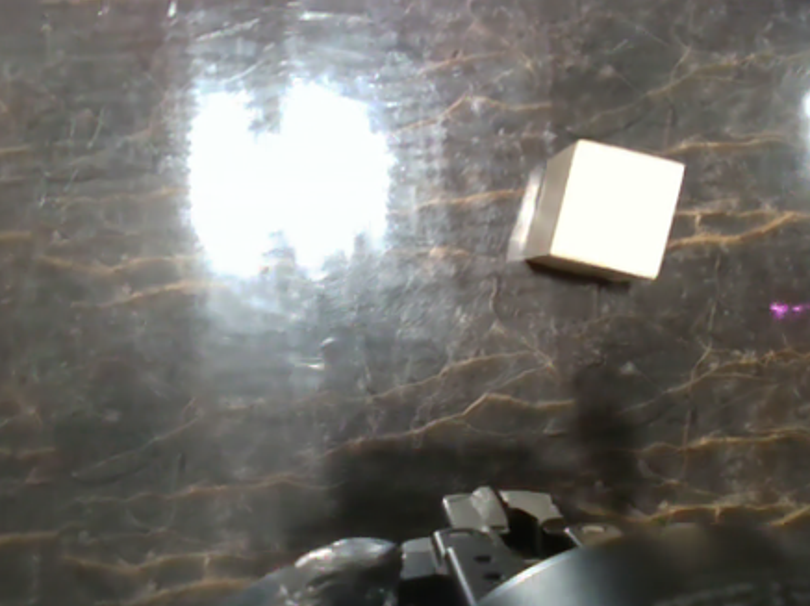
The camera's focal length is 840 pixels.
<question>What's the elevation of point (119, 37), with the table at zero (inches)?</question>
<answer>0.0</answer>
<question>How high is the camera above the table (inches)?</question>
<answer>16.4</answer>
